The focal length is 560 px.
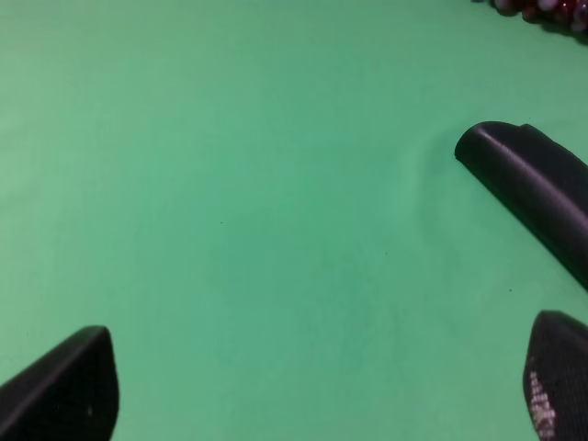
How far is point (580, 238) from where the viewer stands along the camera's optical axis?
11.93 inches

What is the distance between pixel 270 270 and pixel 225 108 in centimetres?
14.7

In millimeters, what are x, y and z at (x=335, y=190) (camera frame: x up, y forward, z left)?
(17, 360, -28)

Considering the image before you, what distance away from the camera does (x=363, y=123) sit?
398mm

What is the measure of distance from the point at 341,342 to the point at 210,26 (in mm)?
306

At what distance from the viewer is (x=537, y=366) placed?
10.5 centimetres

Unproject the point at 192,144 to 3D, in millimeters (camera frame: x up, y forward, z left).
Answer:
(51, 390, 70)

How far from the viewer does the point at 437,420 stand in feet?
0.877

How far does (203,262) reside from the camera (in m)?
0.328

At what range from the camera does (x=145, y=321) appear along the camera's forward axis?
0.304m

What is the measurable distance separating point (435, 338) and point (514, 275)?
6.4 cm

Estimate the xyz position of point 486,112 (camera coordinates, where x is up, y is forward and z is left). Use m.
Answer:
(0.075, 0.400, -0.137)

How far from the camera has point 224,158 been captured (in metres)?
0.381

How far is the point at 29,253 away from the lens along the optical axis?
0.336 metres

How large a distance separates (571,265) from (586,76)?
180 mm

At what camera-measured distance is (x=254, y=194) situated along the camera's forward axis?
36.0 cm

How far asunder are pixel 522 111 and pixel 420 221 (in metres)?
0.128

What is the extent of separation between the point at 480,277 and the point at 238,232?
0.143 metres
